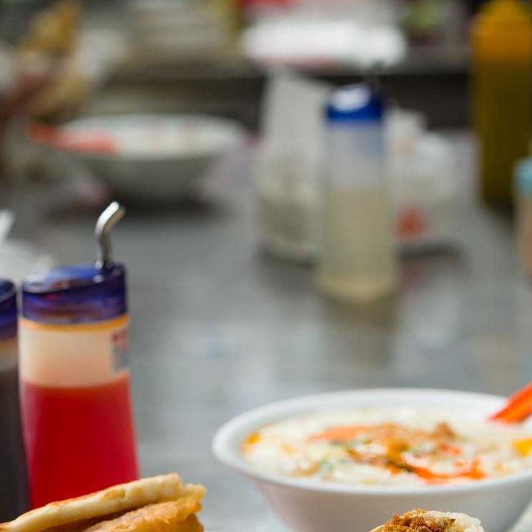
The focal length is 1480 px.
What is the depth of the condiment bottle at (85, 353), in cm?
125.5
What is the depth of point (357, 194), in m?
2.107
